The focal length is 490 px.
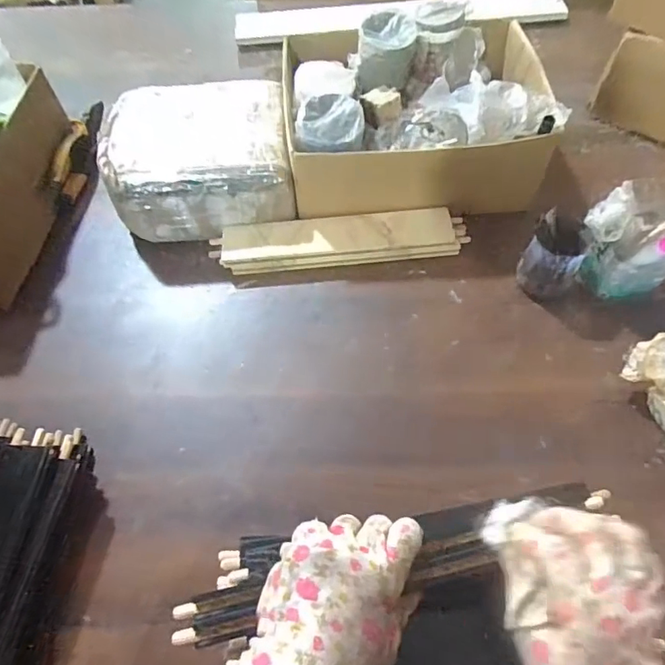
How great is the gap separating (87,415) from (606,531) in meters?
0.485

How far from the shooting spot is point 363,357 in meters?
0.569

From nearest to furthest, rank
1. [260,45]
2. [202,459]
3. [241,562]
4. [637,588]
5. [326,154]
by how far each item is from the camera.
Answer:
[637,588]
[241,562]
[202,459]
[326,154]
[260,45]

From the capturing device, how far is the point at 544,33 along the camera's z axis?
32.87 inches

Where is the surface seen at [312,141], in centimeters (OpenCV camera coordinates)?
(-2.2, -21.0, 54.1)

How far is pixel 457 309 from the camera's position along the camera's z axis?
582mm

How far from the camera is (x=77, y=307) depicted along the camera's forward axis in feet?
1.915

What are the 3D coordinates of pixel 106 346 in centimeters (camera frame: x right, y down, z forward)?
(-25.5, 1.6, 55.4)

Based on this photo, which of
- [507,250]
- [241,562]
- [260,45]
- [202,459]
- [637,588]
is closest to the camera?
[637,588]

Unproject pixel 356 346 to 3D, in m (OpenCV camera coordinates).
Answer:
(0.028, 0.016, 0.574)

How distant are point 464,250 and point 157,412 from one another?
16.41 inches

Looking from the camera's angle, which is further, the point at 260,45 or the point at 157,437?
the point at 260,45

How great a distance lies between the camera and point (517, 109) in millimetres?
564

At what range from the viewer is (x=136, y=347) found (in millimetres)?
556

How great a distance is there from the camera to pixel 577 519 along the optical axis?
30.4 centimetres

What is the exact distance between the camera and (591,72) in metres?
0.785

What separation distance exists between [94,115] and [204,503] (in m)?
0.581

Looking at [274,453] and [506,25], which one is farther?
[506,25]

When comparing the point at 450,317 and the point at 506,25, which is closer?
the point at 450,317

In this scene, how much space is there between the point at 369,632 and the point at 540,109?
573 mm

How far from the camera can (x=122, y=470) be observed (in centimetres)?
50.3

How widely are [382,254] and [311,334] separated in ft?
0.436

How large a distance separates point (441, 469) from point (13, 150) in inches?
24.21
